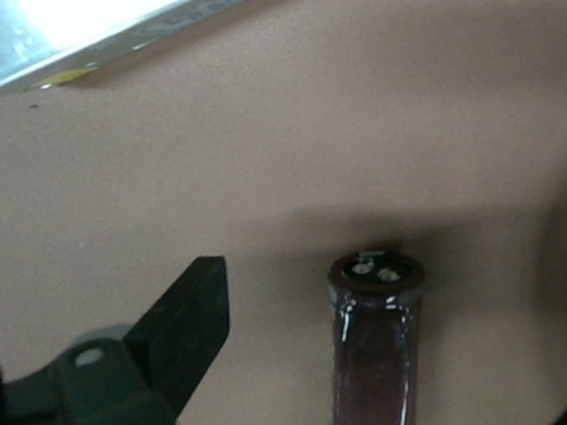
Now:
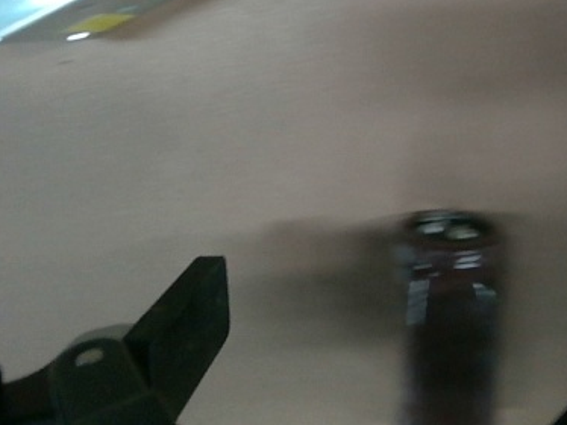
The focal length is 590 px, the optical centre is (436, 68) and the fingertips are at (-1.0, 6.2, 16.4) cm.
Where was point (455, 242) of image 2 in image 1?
[378, 284]
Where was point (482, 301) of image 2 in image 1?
[400, 337]
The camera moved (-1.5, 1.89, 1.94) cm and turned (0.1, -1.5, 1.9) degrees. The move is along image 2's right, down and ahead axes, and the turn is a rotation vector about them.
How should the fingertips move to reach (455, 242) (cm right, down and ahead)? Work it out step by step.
In image 1: (378, 284)
Lens distortion: small
Corrected for the turn = (378, 284) rotated by (-0.1, 1.5, -1.9) degrees = (401, 286)
Parallax in x = 401 - 455 = -54 px
Pixels from centre = 401 - 436 = -35 px
Depth = (focal length · move right - pixels from centre · move ahead) / parallax = (590 · (-1.5) - (-35) · 1.94) / (-54) = (-885 - (-67.9)) / (-54) = -817.1 / (-54) = 15.1 cm
Right of the camera = (x - centre x) · depth / focal length = (455 - 436) · 15.1 / 590 = 0.5 cm
Down from the camera = (y - centre y) · depth / focal length = (242 - 68) · 15.1 / 590 = 4.5 cm
Offset = (right, down, depth) - fingertips = (0.5, 4.5, 15.1) - (-1.0, 6.2, 16.4) = (1.5, -1.7, -1.3) cm
Would the fingertips close on that exact spot? no
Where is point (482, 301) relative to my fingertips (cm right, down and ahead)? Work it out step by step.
In image 1: (400, 337)
Lens distortion: small
Corrected for the turn = (400, 337) rotated by (-0.1, 1.5, -1.9) degrees = (424, 339)
Parallax in x = 424 - 482 = -58 px
Pixels from centre = 424 - 436 = -12 px
Depth = (focal length · move right - pixels from centre · move ahead) / parallax = (590 · (-1.5) - (-12) · 1.94) / (-58) = (-885 - (-23.28)) / (-58) = -861.72 / (-58) = 14.9 cm
Right of the camera = (x - centre x) · depth / focal length = (482 - 436) · 14.9 / 590 = 1.2 cm
Down from the camera = (y - centre y) · depth / focal length = (301 - 68) · 14.9 / 590 = 5.9 cm
Offset = (right, down, depth) - fingertips = (1.2, 5.9, 14.9) - (-1.0, 6.2, 16.4) = (2.2, -0.3, -1.5) cm
Would the fingertips close on that exact spot? maybe
